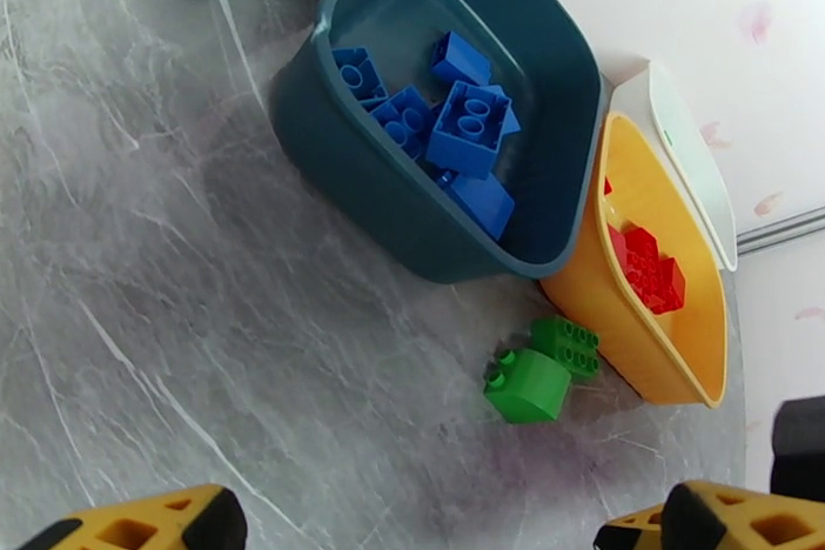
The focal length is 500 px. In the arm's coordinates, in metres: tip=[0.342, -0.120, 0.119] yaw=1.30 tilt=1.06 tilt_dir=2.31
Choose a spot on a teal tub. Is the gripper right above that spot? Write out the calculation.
Teal tub: pixel (353, 152)
Going straight down, the gripper lands at: (256, 475)
Offset right in the picture ~ 0.006 m
Offset up in the picture ~ 0.119 m
Picture right, in the arm's axes = (cos(yaw), sin(yaw)) = (cos(1.30), sin(1.30)) = (0.267, 0.964)
Picture up, in the arm's axes = (-sin(yaw), cos(yaw)) = (-0.964, 0.267)
Move = offset right * picture right + offset up * picture up = 0.006 * (0.267, 0.964) + 0.119 * (-0.964, 0.267) = (-0.113, 0.038) m
Target = tip + move = (0.342, -0.120) + (-0.113, 0.038) = (0.229, -0.082) m
Length of the move = sqrt((-0.113)**2 + 0.038**2) = 0.119 m
Lined up (within 0.02 m)? 0.119 >= 0.02, so no
